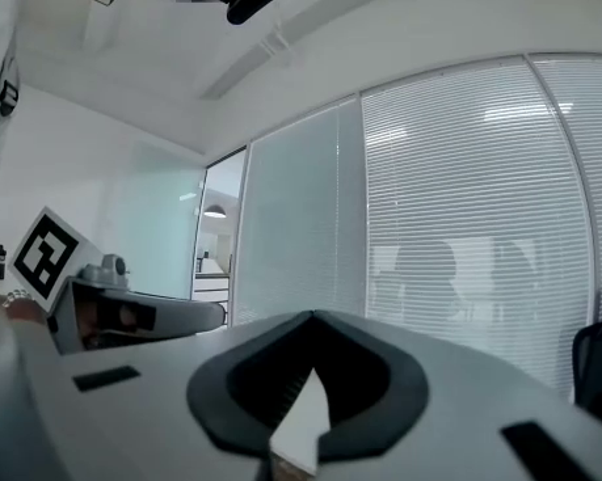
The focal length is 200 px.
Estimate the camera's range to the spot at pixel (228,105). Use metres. 2.151 metres.
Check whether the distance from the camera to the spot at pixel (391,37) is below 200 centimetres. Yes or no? Yes.
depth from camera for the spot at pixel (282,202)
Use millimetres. 1402 millimetres.
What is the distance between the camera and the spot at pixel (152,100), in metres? 1.702 metres.
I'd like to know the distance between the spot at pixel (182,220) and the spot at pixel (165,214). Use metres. 0.210 metres.
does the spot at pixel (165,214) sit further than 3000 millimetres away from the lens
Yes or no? No.
